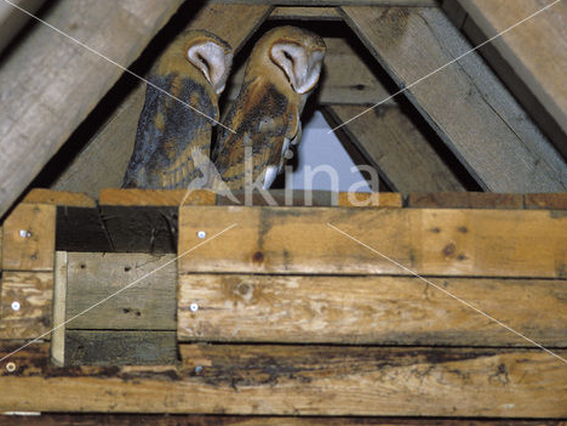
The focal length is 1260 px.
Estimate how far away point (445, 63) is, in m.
2.323
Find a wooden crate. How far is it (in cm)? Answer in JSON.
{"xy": [316, 312], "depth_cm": 180.6}
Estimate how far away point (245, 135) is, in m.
2.229
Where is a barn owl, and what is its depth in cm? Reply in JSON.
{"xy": [269, 106], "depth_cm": 225.2}
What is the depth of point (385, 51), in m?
2.341
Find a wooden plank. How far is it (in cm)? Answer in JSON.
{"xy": [326, 384], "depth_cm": 179.6}
